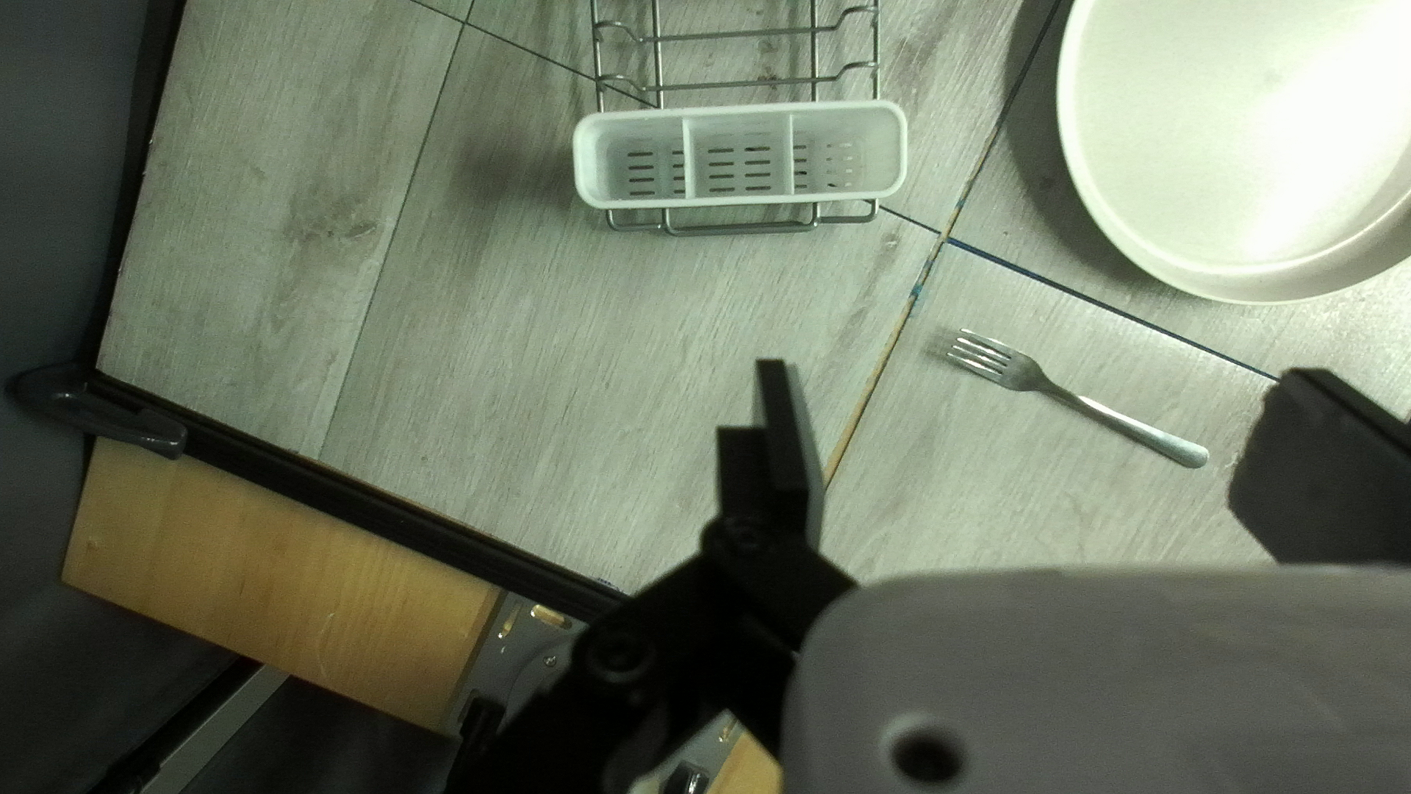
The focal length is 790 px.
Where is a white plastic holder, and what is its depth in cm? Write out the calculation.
Position in the image: (786, 153)
Edge pixels: (574, 161), (905, 148)
Apparent span = √((905 - 574)² + (161 - 148)²) = 331 px
True span ≈ 15.8 cm
Depth = focal length × true span / apparent span = 790 × 15.8 / 331 = 37.7 cm
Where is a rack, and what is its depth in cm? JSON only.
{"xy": [614, 84], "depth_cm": 47.0}
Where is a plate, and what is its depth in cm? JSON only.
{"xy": [1237, 100], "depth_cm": 45.1}
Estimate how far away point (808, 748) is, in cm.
6.9
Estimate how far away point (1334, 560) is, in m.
0.12
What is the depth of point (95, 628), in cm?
60.2
